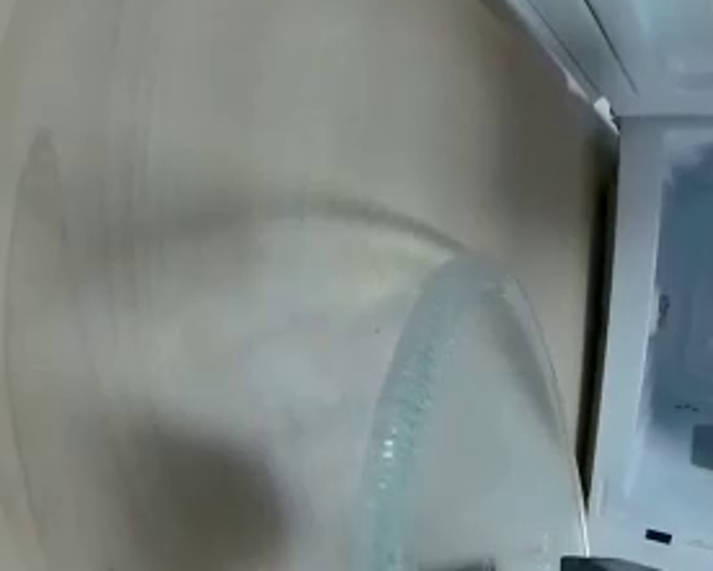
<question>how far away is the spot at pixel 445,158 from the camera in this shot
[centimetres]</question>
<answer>It's 13.6 cm away.</answer>
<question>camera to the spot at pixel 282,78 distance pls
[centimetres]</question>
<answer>Maybe 9.5 cm.</answer>
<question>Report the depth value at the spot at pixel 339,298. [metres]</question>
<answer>Roughly 0.110 m from the viewpoint.</answer>
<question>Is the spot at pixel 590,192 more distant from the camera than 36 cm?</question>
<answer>no</answer>
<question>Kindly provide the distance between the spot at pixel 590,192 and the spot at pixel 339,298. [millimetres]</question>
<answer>219 mm or so.</answer>
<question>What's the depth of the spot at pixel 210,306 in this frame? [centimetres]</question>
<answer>Around 8.8 cm.</answer>
